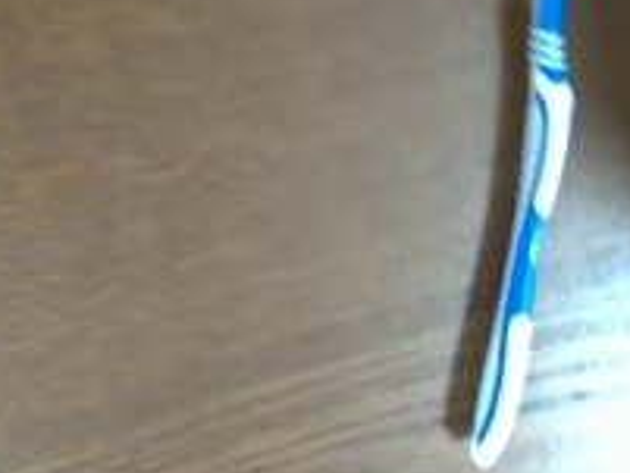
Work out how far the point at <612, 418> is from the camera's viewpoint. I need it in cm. 33.0
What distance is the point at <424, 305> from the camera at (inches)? 11.9
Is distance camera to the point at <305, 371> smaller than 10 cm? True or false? False
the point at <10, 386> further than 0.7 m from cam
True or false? False
